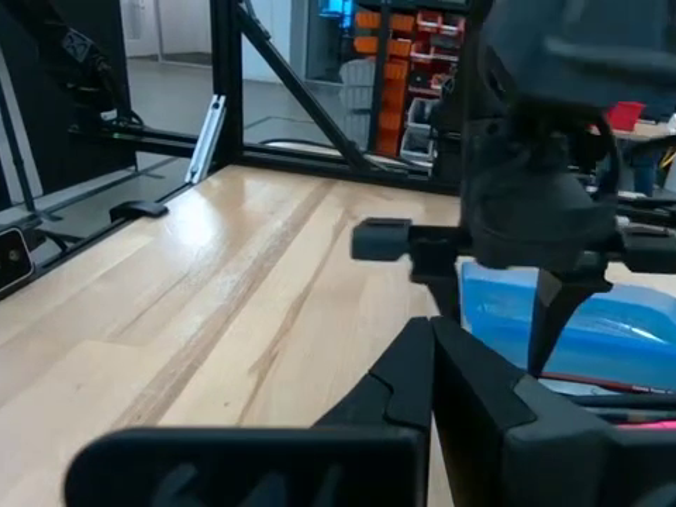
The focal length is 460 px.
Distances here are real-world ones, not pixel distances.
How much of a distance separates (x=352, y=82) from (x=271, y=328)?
266.2 centimetres

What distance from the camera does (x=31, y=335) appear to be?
35.5 centimetres

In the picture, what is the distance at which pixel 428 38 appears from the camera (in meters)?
2.34

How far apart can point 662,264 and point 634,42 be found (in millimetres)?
130

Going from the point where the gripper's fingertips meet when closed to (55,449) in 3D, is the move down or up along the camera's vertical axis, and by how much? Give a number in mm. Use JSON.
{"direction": "down", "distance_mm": 91}

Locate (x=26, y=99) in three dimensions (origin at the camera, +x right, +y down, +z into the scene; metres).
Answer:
(-1.578, -0.786, 2.482)

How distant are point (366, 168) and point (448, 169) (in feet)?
0.43

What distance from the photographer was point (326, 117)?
2.384 feet

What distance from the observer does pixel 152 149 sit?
83.3cm

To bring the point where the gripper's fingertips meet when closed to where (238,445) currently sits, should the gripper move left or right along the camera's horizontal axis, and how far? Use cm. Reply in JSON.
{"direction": "left", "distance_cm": 2.9}

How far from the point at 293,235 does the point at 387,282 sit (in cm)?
14.0

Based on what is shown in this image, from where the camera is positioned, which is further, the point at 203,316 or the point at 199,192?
the point at 199,192

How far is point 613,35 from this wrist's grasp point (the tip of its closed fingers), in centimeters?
13.2

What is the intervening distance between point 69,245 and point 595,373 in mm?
496

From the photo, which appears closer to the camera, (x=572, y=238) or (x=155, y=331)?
(x=572, y=238)

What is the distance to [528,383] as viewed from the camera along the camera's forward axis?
67 millimetres

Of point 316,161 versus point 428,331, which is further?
point 316,161

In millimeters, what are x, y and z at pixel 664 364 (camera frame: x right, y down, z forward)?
(240, 81, 311)

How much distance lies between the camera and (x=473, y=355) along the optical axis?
7.8cm

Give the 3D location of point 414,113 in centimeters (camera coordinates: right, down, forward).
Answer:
(43.2, -78.0, 251.4)

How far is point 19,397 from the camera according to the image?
11.86 inches

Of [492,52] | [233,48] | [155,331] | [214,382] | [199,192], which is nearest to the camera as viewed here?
[492,52]

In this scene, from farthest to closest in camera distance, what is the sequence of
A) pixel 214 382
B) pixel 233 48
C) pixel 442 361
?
pixel 233 48 → pixel 214 382 → pixel 442 361

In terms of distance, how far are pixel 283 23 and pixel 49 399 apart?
15.656 feet

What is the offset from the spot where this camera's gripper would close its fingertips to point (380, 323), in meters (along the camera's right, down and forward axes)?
(0.017, 0.042, 0.290)

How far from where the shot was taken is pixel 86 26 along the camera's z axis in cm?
274.4

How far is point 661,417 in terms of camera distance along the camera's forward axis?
0.27m
